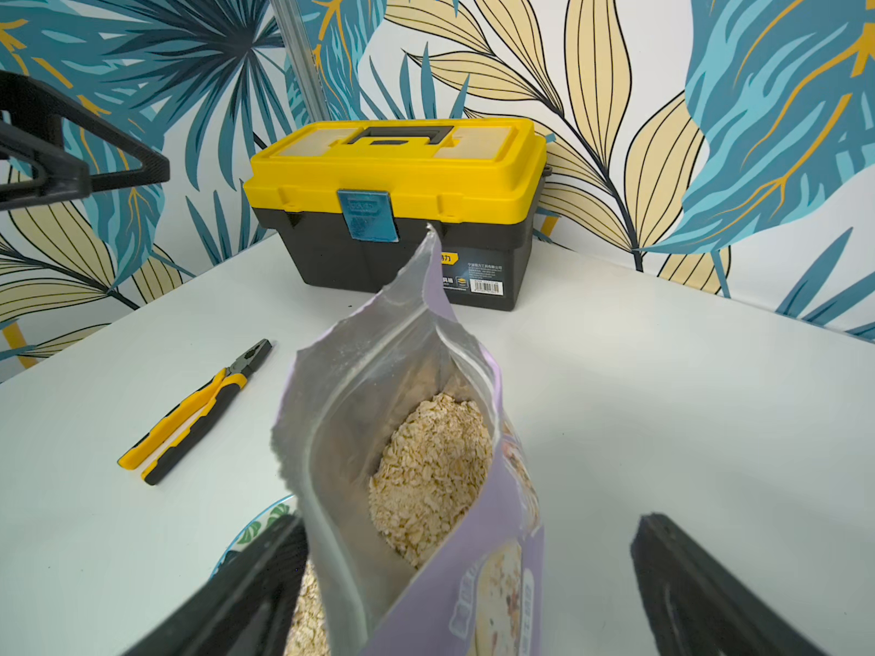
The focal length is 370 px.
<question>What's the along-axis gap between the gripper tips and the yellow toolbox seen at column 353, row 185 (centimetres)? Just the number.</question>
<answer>37.1</answer>
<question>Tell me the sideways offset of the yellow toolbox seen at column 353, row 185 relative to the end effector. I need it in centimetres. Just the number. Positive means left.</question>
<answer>13.6</answer>
